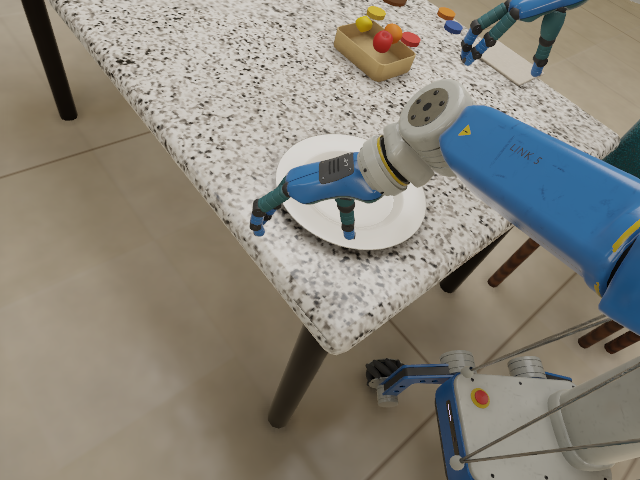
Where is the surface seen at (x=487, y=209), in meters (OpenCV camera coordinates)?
(0.305, -0.056, 0.790)

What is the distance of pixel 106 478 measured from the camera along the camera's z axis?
3.500ft

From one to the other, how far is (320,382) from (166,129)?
88.5 cm

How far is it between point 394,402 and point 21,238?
127.3 centimetres

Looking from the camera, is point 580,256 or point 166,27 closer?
point 580,256

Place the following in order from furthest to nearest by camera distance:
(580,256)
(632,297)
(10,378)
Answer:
(10,378) → (580,256) → (632,297)

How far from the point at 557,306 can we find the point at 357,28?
1303 mm

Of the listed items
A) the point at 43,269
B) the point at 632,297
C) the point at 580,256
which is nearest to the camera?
the point at 632,297

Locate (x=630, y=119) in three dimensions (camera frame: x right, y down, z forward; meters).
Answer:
(1.919, -0.745, 2.678)

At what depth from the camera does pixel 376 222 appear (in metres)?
0.71

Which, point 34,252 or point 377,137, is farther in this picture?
point 34,252

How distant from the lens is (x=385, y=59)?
1.02 m

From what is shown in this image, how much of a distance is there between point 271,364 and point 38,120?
1.33m

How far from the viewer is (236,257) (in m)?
1.52

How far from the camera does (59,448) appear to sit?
1.08 m

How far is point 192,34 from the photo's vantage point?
36.43 inches

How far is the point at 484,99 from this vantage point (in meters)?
1.01

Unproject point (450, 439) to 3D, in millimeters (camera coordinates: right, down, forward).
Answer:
(307, 469, 1019)

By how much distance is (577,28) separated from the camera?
336.1cm

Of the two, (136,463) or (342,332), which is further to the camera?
(136,463)

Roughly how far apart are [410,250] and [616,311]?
17.71 inches

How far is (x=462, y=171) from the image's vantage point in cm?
34.7

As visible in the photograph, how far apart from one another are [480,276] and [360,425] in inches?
30.46
